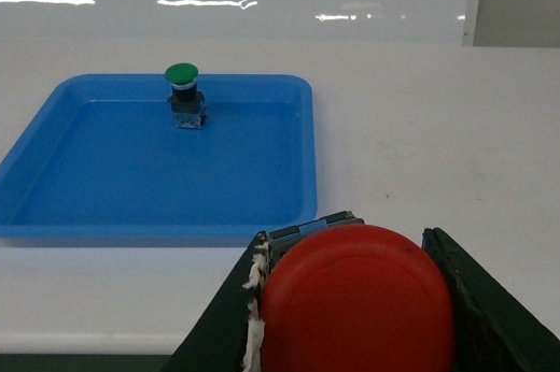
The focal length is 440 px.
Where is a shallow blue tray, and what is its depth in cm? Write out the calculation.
Position in the image: (290, 203)
Edges: (3, 160), (315, 160)
Span in the image = 315 − 3 = 312 px
Physical span ≈ 31.6 cm
Distance from the camera = focal length × physical span / span in the image = 440 × 31.6 / 312 = 44.6 cm
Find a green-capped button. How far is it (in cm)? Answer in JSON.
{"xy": [180, 85], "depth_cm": 47.9}
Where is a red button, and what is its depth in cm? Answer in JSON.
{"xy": [357, 311], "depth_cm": 7.6}
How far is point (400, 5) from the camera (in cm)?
70.3
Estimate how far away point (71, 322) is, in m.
0.354
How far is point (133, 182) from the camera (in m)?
0.456
